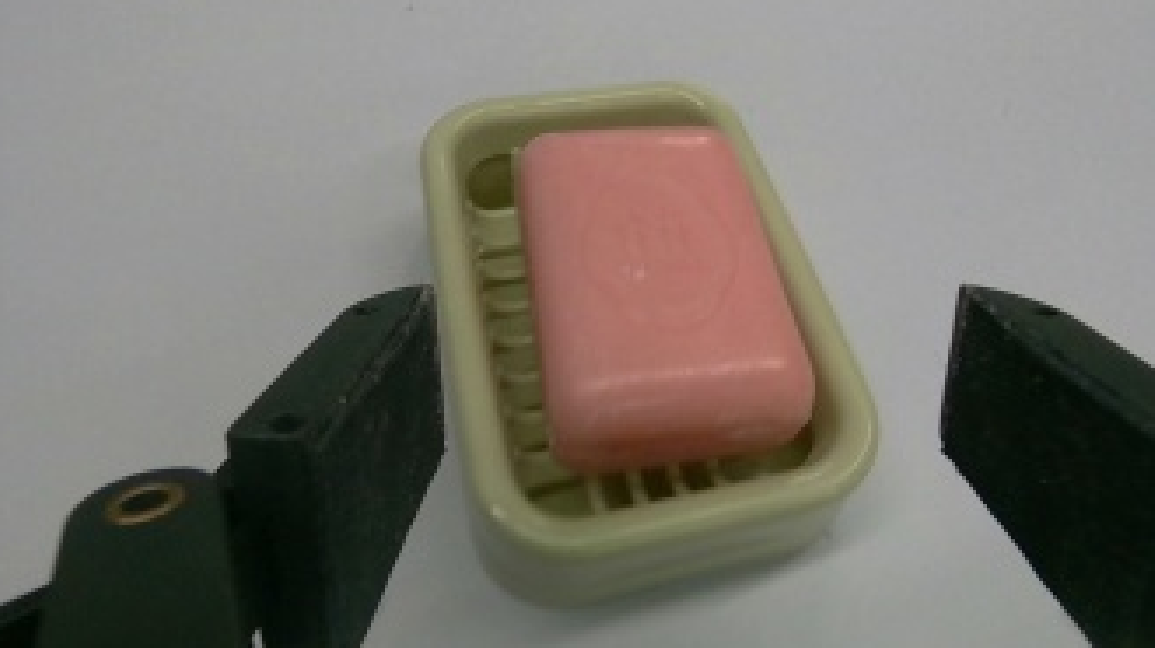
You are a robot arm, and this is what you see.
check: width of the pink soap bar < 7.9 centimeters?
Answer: yes
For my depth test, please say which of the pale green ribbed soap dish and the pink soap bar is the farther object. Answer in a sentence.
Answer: Between the pale green ribbed soap dish and the pink soap bar, the greater distance from the camera belongs to the pale green ribbed soap dish.
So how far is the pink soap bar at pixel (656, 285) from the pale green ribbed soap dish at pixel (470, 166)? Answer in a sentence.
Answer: A string stretched from the pink soap bar to the pale green ribbed soap dish would measure 7.1 centimeters.
